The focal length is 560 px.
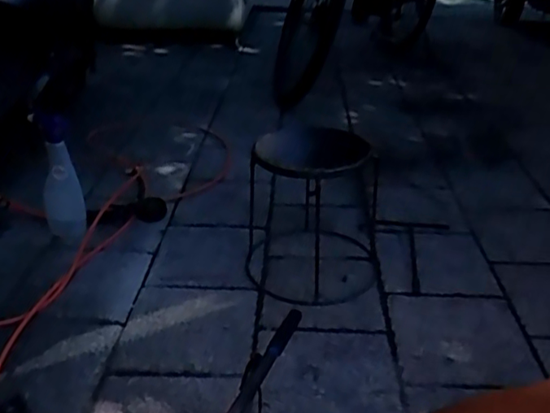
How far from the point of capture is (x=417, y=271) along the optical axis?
118.8 cm

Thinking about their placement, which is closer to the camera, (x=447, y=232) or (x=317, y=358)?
(x=317, y=358)

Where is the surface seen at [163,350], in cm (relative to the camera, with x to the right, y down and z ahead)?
(-19.7, 25.4, 99.3)

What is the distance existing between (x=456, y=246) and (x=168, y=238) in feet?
2.169

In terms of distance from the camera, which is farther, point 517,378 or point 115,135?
point 115,135

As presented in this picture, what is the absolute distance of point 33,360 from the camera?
0.964 m

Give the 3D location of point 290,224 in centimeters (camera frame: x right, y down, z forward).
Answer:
(3.6, 4.4, 134.4)

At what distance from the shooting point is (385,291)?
1.153 meters

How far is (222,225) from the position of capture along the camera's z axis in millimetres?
1349

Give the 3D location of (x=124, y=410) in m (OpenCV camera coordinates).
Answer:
(-0.235, 0.319, 0.881)

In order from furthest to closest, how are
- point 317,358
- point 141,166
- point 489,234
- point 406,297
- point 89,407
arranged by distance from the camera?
point 141,166, point 489,234, point 406,297, point 317,358, point 89,407

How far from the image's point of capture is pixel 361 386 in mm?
940

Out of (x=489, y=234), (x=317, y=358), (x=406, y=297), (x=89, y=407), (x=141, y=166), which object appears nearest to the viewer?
(x=89, y=407)

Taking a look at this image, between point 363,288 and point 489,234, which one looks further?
point 489,234

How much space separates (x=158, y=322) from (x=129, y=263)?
223mm

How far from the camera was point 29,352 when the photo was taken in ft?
3.210

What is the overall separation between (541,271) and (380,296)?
36.2 centimetres

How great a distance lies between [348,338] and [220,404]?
269 millimetres

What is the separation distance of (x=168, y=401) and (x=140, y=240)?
502 mm

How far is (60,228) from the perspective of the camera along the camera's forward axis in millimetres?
1278

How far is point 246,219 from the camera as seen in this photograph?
137.2cm

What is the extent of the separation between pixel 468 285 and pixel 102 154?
100.2 centimetres

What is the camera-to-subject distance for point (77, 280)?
1175 mm
